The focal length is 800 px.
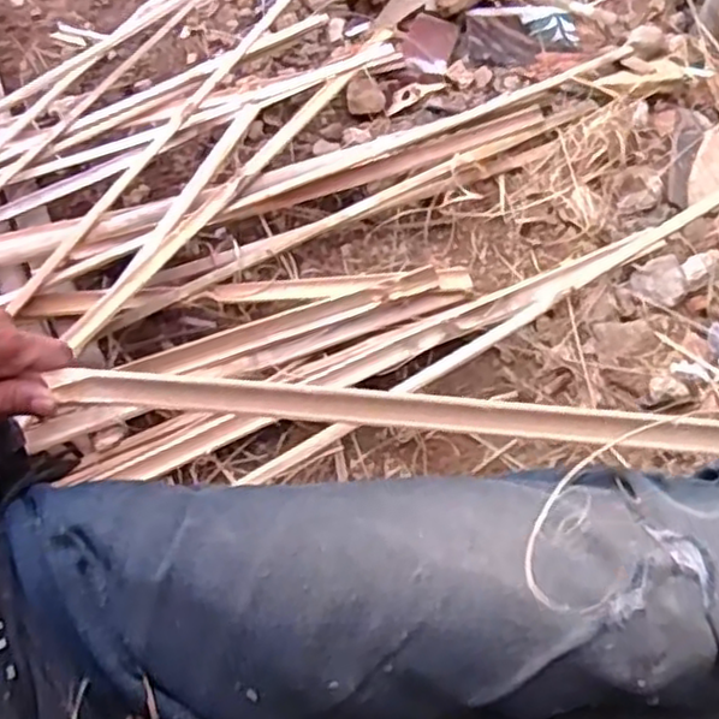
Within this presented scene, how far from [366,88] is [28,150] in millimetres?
415

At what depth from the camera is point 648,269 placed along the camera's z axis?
83.5cm

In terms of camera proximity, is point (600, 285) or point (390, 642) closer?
point (390, 642)

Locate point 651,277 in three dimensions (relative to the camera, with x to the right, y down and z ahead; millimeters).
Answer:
(302, -89, 831)

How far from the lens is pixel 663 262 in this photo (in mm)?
831

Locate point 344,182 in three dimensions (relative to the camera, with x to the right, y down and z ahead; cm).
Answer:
(-1.7, -20.3, 88.2)

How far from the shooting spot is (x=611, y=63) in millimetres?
893

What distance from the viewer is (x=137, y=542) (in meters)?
0.470

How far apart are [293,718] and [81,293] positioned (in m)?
0.537

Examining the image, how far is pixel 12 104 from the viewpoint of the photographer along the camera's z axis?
36.17 inches

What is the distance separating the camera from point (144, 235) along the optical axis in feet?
2.824

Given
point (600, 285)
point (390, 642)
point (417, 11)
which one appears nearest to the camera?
point (390, 642)

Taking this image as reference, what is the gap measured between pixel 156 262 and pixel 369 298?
229mm

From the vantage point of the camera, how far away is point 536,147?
91.0 cm

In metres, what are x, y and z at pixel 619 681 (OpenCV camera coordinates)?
(0.135, 0.162, 0.454)

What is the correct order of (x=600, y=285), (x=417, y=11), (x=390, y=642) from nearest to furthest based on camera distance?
(x=390, y=642)
(x=600, y=285)
(x=417, y=11)

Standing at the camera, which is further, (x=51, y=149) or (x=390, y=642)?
(x=51, y=149)

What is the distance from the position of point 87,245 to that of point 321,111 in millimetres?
320

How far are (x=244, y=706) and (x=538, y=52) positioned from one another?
773mm

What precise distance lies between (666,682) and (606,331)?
0.447m

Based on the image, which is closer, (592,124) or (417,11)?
(592,124)

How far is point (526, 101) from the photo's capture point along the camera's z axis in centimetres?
89.4

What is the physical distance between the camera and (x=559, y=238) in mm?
882
